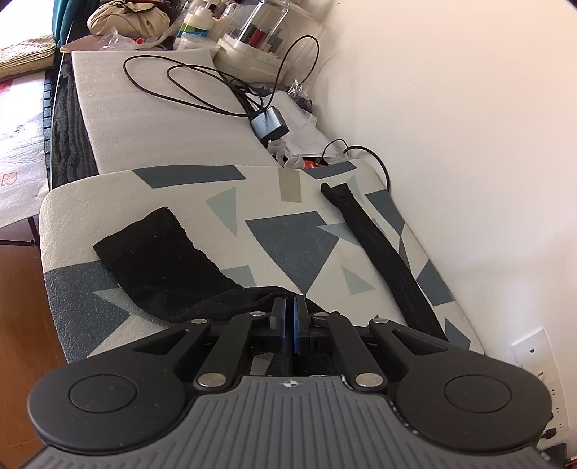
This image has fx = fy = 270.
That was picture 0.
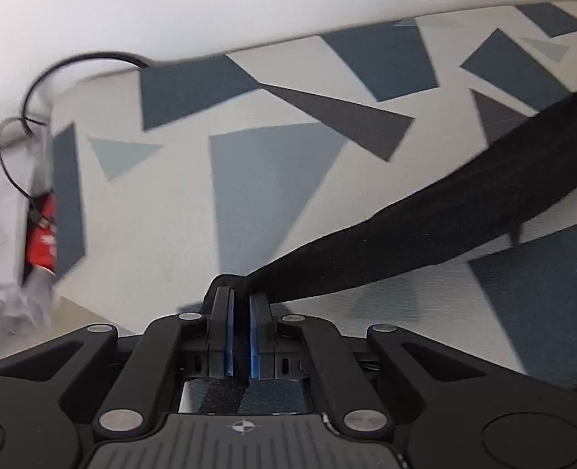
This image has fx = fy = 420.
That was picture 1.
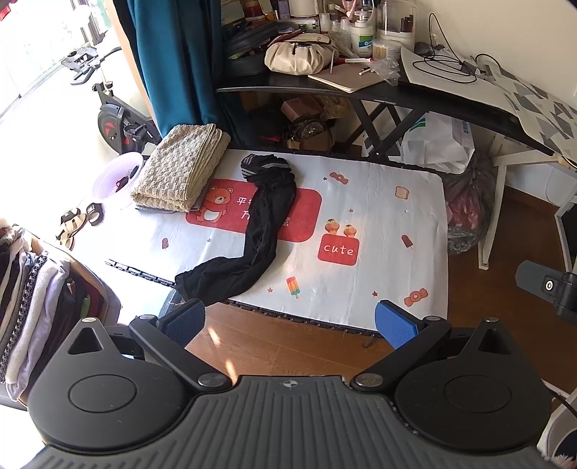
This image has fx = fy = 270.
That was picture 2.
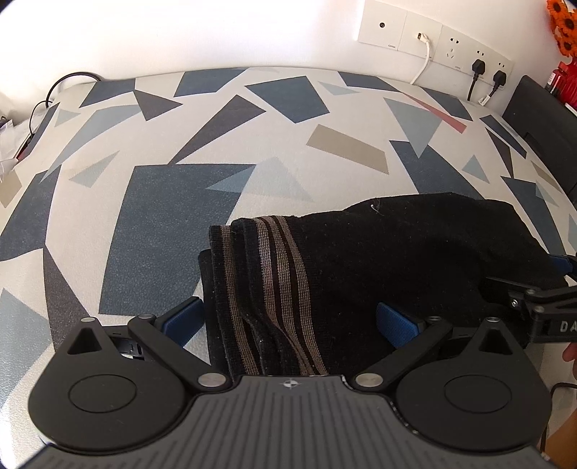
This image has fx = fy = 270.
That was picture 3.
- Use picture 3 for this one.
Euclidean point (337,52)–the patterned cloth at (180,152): 36.4 centimetres.
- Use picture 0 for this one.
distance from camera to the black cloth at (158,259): 22.2 centimetres.
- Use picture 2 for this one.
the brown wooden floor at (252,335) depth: 107.2 centimetres.
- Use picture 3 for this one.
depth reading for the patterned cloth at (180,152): 25.0 centimetres.
